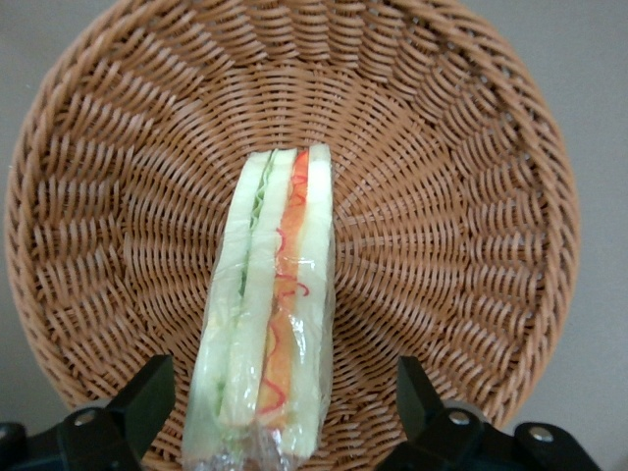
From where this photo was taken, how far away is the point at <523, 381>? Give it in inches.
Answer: The estimated depth of the point at <523, 381> from the camera is 7.7 in.
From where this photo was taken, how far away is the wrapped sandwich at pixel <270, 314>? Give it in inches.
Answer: The estimated depth of the wrapped sandwich at pixel <270, 314> from the camera is 5.8 in.
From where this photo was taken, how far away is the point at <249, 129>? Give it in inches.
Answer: The estimated depth of the point at <249, 129> from the camera is 9.0 in.
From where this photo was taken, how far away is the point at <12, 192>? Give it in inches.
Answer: The estimated depth of the point at <12, 192> from the camera is 7.6 in.
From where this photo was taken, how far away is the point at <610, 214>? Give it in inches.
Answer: The estimated depth of the point at <610, 214> from the camera is 9.4 in.
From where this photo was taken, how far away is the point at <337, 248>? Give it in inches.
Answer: The estimated depth of the point at <337, 248> from the camera is 9.1 in.
